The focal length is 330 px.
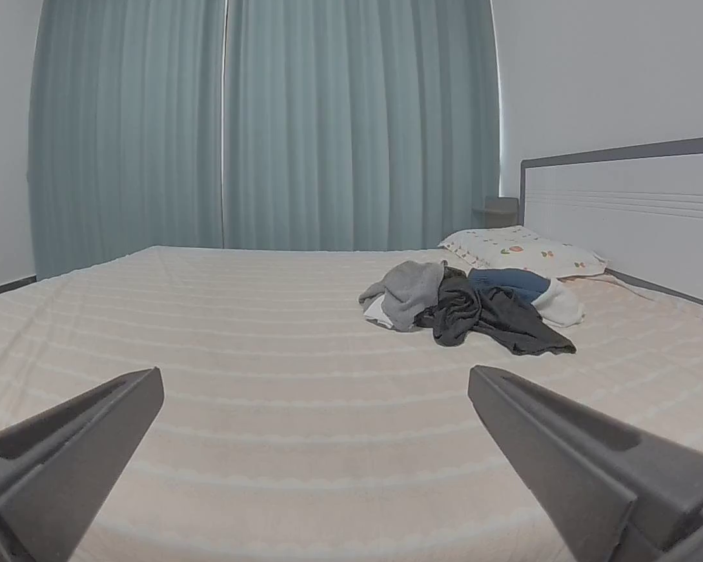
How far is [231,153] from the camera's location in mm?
1785

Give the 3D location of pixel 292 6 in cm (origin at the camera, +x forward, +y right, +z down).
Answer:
(154.9, -32.5, -163.1)

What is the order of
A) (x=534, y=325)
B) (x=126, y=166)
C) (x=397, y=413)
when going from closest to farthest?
1. (x=397, y=413)
2. (x=534, y=325)
3. (x=126, y=166)

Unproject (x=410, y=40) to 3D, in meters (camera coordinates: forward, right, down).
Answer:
(1.655, 0.393, -1.397)

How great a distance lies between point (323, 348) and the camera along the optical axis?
66.6 centimetres

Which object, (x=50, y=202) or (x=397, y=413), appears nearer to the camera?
(x=397, y=413)

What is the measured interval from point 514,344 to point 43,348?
36.55 inches

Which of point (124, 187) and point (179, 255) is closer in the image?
point (179, 255)

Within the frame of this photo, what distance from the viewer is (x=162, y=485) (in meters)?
0.312

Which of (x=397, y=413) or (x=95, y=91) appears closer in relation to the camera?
(x=397, y=413)

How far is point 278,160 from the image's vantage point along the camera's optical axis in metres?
1.814

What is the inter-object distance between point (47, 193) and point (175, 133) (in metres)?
1.174

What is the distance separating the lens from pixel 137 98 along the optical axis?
1.639 m

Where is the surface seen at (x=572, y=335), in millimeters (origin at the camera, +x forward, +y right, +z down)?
(686, 486, 136)

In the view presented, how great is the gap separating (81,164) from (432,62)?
7.949ft

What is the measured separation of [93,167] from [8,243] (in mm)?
934

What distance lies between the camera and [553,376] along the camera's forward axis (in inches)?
21.47

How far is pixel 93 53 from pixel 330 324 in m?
2.446

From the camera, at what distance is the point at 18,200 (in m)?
1.687

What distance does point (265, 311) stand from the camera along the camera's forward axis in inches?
33.15

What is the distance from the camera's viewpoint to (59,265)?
6.326 ft

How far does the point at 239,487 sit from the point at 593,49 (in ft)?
5.325

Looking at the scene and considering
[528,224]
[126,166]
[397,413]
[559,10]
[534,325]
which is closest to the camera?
[397,413]
